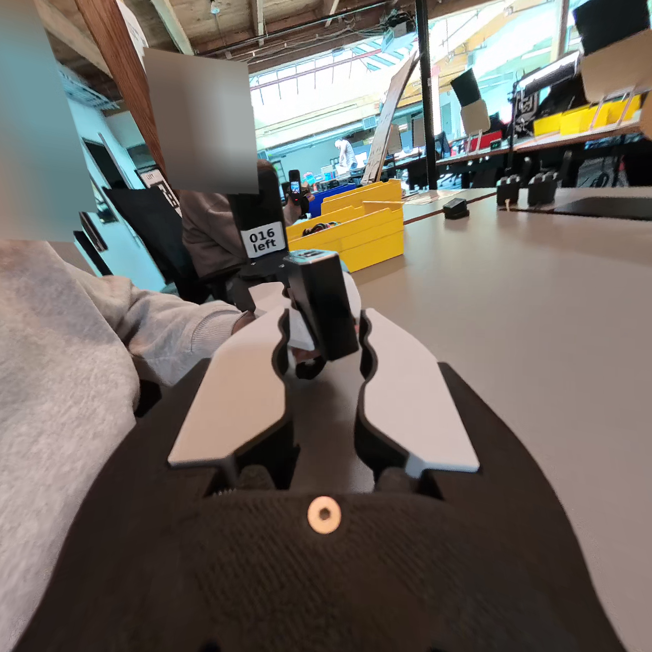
### Camera distance of the switch at pixel column 326, row 310? [m]
0.141

### Please tell me the depth of the surface at column 228, row 402 as seen from the camera. [m]
0.077

### Going by depth from the camera, is the surface at column 177, row 647 the nearer one relative to the surface at column 80, row 90? Yes or no?
yes

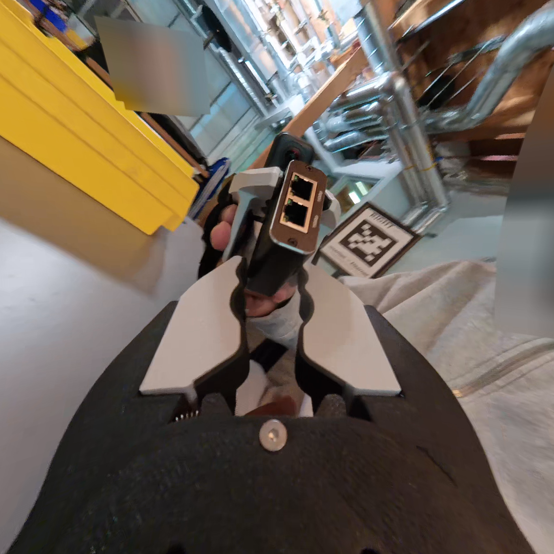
### Camera distance of the switch at pixel column 296, row 210? [m]
0.105

### Please tell me the depth of the surface at column 491, row 41 as seen from the camera. [m]
2.069

### Going by depth from the camera, is the black-and-white marker board at pixel column 369, row 239 the nearer one relative to the surface at column 288, row 259? Yes or no?
no

